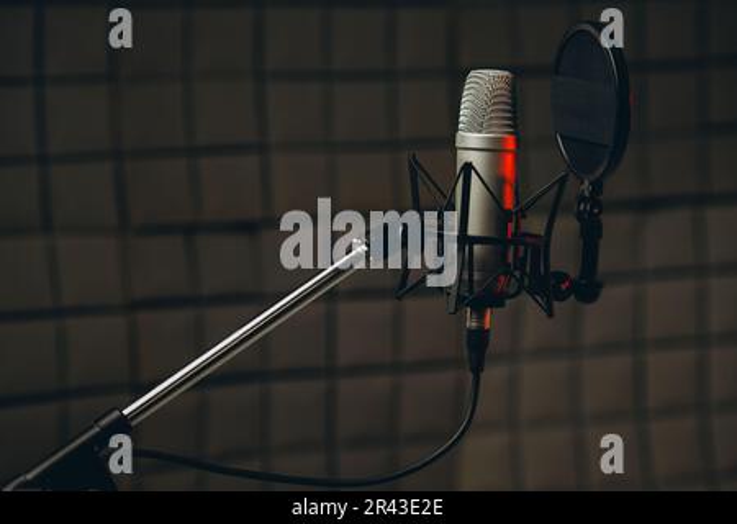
the condenser microphone est. width (metres) = 0.05
the pop filter ring max extent (metres) = 0.14
measured depth of the metal pole (metres) = 1.24
